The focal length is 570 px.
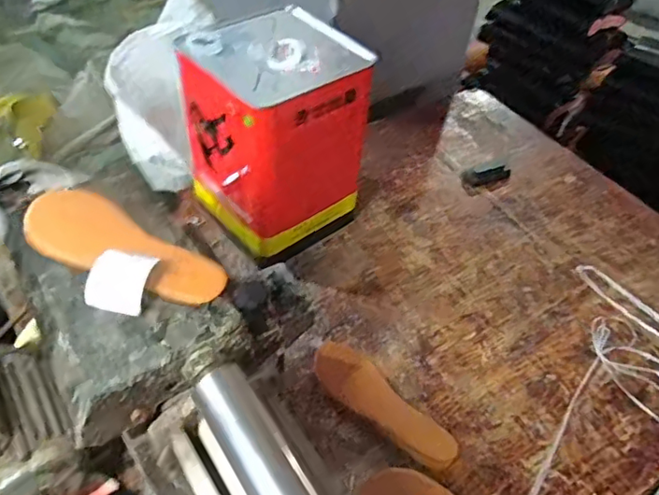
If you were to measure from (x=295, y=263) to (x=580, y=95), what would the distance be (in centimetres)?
159.8

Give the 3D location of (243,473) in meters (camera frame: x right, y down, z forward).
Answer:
(-0.072, 0.190, 0.477)

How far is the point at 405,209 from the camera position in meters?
1.202

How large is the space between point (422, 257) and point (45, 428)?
0.704m

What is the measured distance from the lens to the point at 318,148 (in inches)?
37.67

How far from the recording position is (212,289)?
567mm

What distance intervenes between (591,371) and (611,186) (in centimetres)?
54.6

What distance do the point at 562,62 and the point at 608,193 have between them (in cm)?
103.1

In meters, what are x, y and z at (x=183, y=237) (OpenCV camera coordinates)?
(-0.161, -0.011, 0.632)

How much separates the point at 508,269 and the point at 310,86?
1.706 ft

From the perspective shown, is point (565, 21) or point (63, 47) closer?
point (565, 21)

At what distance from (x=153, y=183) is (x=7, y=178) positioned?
0.321m

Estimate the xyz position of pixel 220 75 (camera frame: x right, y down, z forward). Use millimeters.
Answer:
(-159, -251, 835)

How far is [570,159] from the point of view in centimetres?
133.8

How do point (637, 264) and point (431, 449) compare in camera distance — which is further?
point (637, 264)

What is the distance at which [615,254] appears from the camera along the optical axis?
1128 mm

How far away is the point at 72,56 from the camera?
2.573 meters

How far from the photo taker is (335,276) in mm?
1044

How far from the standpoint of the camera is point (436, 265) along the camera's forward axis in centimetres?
109.6

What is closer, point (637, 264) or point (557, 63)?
point (637, 264)

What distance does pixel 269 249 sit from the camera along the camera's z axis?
40.17 inches

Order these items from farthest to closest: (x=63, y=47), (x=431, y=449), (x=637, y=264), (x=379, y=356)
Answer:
(x=63, y=47) → (x=637, y=264) → (x=379, y=356) → (x=431, y=449)

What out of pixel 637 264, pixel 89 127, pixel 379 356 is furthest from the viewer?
pixel 89 127
